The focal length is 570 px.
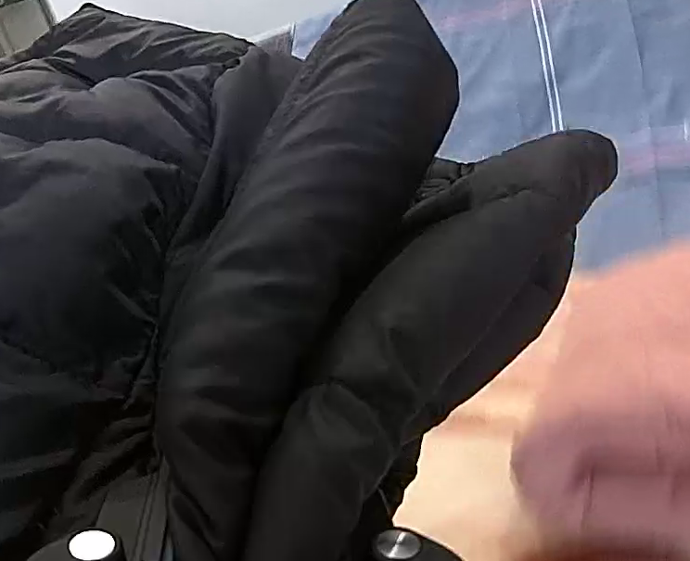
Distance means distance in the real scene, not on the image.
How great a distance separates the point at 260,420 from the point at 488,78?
0.956 meters

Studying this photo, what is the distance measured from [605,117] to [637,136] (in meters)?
0.063

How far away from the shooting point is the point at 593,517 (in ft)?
0.920

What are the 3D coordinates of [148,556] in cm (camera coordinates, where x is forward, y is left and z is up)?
(7.4, 2.8, -4.1)

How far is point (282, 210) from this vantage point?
95mm

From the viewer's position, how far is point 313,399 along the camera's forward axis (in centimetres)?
8.6

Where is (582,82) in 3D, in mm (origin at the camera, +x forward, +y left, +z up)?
(837, -397, 317)

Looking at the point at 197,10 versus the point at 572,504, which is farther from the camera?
the point at 197,10

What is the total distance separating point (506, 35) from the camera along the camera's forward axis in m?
0.904

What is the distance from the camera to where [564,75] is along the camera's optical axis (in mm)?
855

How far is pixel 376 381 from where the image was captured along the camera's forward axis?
0.282 ft

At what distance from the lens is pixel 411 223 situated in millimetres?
103

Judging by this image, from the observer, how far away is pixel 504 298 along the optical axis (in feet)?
0.321

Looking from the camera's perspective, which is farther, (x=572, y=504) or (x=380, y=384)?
(x=572, y=504)

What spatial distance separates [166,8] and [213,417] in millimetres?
1606

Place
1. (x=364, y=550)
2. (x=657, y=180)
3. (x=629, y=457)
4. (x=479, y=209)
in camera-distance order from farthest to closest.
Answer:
(x=657, y=180) → (x=629, y=457) → (x=479, y=209) → (x=364, y=550)

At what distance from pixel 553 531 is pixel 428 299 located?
26.5cm

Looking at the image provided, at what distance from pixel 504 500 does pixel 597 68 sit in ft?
2.425

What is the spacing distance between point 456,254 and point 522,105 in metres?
0.896

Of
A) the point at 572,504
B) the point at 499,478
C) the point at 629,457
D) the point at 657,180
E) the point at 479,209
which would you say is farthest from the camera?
the point at 657,180

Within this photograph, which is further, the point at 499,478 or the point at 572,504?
the point at 499,478

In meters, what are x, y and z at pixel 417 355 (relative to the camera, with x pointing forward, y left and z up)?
(0.089, -0.012, -0.012)

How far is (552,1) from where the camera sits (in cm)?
85.5
